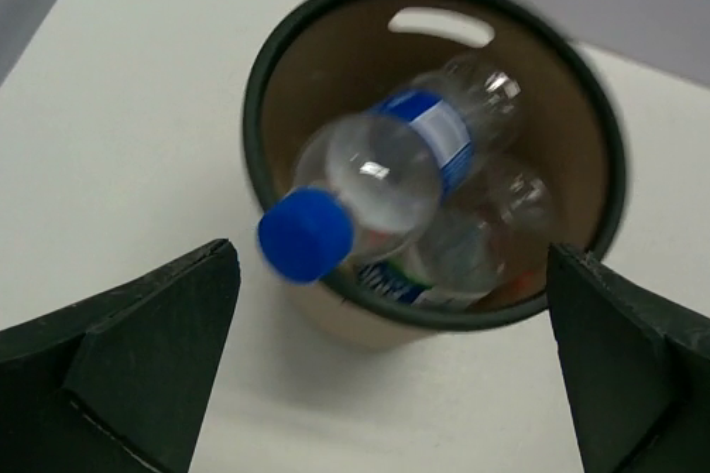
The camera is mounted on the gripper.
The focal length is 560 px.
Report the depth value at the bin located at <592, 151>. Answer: 30.5 cm
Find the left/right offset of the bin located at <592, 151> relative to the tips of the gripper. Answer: Right: 10.5 cm
